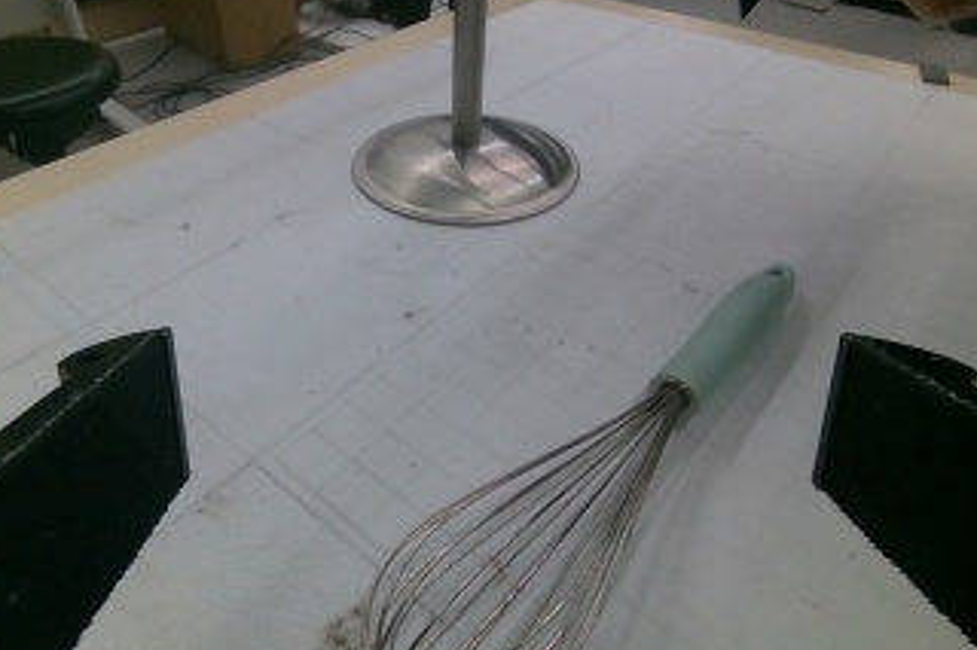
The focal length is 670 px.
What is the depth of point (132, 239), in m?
0.38
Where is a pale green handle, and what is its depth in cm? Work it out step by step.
Pixel: (740, 321)
Endpoints: (712, 316), (750, 350)
Size in the image = sqrt((750 - 712)^2 + (350 - 316)^2) = 51 px
Real size: about 2.2 cm
Distance from the camera = focal length * real size / size in the image = 670 * 2.2 / 51 = 28.9 cm
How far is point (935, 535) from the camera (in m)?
0.07
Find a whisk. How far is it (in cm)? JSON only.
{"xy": [493, 581], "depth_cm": 22.7}
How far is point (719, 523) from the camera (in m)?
0.24
